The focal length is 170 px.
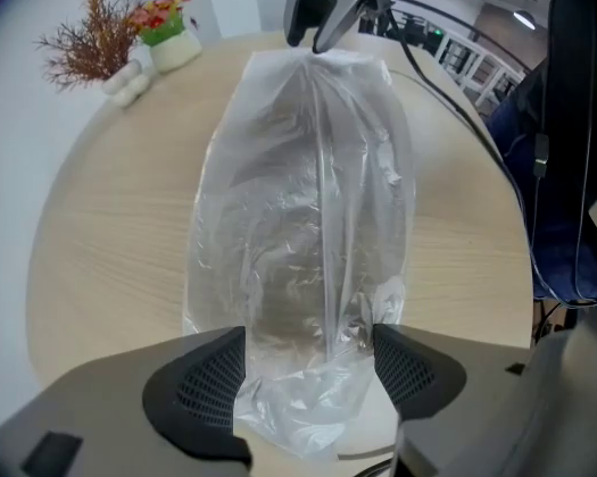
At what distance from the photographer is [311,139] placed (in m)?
0.119

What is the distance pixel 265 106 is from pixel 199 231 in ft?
0.396

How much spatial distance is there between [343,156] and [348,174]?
16 mm

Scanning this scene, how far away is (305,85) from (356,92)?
0.157 feet

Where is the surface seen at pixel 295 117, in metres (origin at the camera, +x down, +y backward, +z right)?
(-0.099, -0.124, -0.004)

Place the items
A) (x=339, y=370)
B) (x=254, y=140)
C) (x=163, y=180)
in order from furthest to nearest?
(x=163, y=180)
(x=254, y=140)
(x=339, y=370)

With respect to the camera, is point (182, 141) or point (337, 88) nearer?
point (337, 88)

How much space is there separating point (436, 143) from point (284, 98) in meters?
0.162

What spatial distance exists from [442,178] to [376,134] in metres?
0.079

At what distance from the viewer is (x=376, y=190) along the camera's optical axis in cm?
10.6

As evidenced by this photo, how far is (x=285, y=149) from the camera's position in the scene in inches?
4.67

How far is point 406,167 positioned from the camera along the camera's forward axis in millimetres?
113

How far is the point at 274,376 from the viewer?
0.300 feet

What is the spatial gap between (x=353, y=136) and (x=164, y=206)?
6.80 inches

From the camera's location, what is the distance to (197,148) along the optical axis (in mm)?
156

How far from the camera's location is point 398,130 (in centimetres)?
11.8

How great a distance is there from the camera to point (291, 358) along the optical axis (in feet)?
0.305

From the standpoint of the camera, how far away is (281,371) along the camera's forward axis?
0.301ft

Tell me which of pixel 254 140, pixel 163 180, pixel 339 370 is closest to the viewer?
pixel 339 370

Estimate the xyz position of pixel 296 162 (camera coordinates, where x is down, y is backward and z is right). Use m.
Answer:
(-0.053, -0.116, -0.002)

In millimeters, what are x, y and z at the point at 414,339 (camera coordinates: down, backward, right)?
(43, -57, 48)

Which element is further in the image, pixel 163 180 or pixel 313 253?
pixel 163 180
